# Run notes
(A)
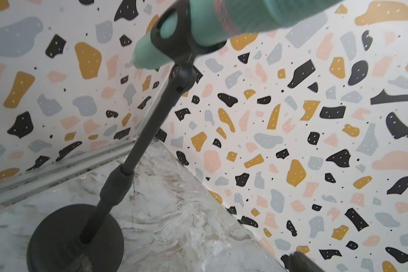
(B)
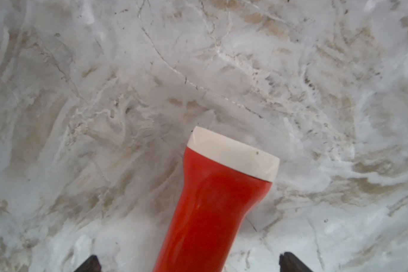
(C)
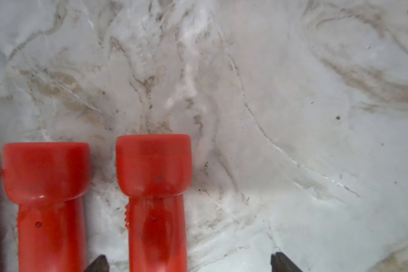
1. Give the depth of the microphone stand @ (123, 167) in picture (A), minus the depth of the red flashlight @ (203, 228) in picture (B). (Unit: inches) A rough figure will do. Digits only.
4
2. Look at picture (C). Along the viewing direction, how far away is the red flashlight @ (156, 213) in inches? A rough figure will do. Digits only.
4
